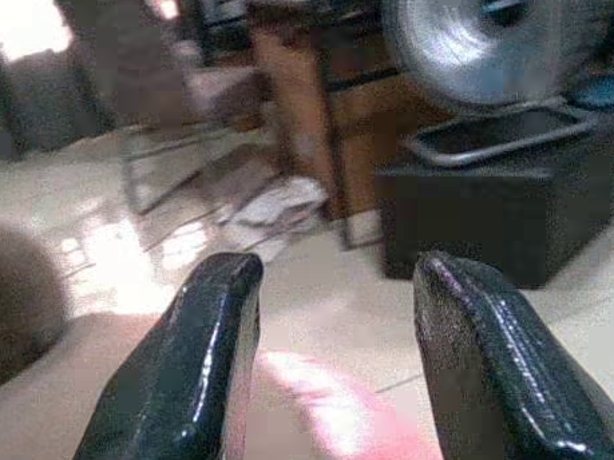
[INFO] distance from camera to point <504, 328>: 2.8 in.
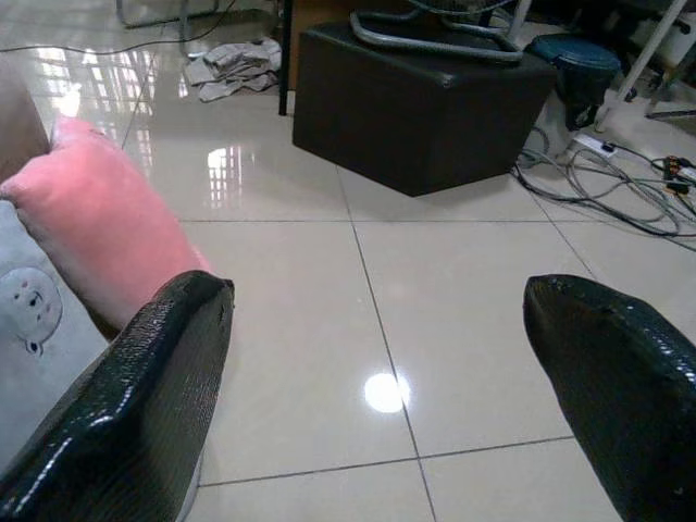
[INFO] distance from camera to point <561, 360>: 3.4 in.
